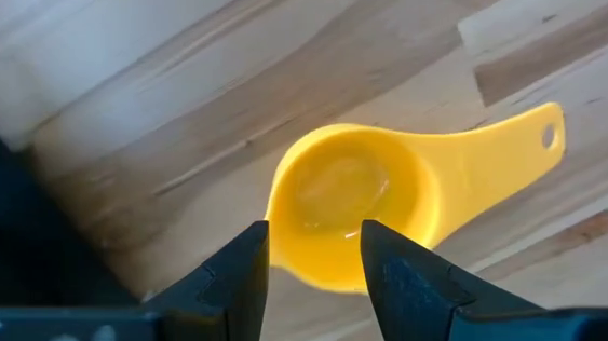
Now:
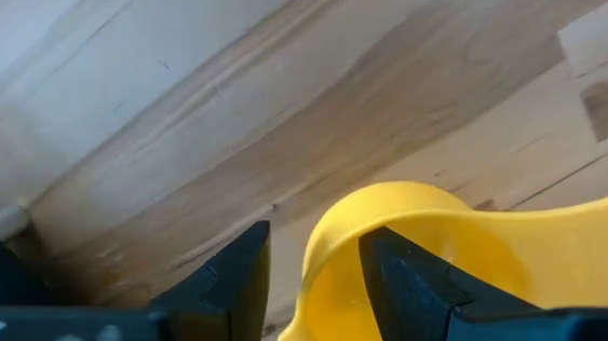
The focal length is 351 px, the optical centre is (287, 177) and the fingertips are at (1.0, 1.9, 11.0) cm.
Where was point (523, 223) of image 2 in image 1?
[434, 141]
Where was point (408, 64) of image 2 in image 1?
[355, 36]
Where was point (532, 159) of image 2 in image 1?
[441, 116]
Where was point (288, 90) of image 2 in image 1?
[265, 47]
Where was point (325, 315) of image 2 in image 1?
[286, 235]
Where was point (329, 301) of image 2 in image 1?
[288, 223]
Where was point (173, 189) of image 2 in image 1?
[165, 121]
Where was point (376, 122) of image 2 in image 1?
[332, 78]
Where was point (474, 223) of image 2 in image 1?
[398, 142]
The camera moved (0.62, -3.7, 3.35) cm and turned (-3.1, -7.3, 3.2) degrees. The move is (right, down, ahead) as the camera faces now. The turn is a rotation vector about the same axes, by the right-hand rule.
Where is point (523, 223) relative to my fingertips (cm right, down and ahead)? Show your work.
Match in image 1: (434, 141)
Lens distortion: small
Corrected for the turn = (434, 141) rotated by (3.1, 7.3, -3.2) degrees = (488, 109)
Parallax in y = 109 − 223 = -114 px
Pixels from centre = 109 − 177 = -68 px
Depth = (focal length × move down − pixels from centre × move ahead) ÷ parallax = (351 × (-3.7) − (-68) × 3.35) ÷ (-114) = (-1298.7 − (-227.8)) ÷ (-114) = -1070.9 ÷ (-114) = 9.4 cm
Right of the camera = (x − centre x) × depth ÷ focal length = (523 − 287) × 9.4 ÷ 351 = 6.3 cm
Down from the camera = (y − centre y) × depth ÷ focal length = (223 − 177) × 9.4 ÷ 351 = 1.2 cm
From the fingertips = (right, down, depth) − fingertips = (6.3, 1.2, 9.4) − (1.0, 1.9, 11.0) = (5.3, -0.7, -1.6) cm
Between the fingers? no
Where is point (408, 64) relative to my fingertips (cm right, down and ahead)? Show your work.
Match in image 1: (355, 36)
Lens distortion: small
Corrected for the turn = (355, 36) rotated by (3.1, 7.3, -3.2) degrees = (396, 3)
Parallax in y = 3 − 64 = -61 px
Pixels from centre = 3 − 177 = -174 px
Depth = (focal length × move down − pixels from centre × move ahead) ÷ parallax = (351 × (-3.7) − (-174) × 3.35) ÷ (-61) = (-1298.7 − (-582.9)) ÷ (-61) = -715.8 ÷ (-61) = 11.7 cm
Right of the camera = (x − centre x) × depth ÷ focal length = (408 − 287) × 11.7 ÷ 351 = 4.0 cm
Down from the camera = (y − centre y) × depth ÷ focal length = (64 − 177) × 11.7 ÷ 351 = -3.8 cm
From the fingertips = (right, down, depth) − fingertips = (4.0, -3.8, 11.7) − (1.0, 1.9, 11.0) = (3.0, -5.7, 0.7) cm
Between the fingers? no
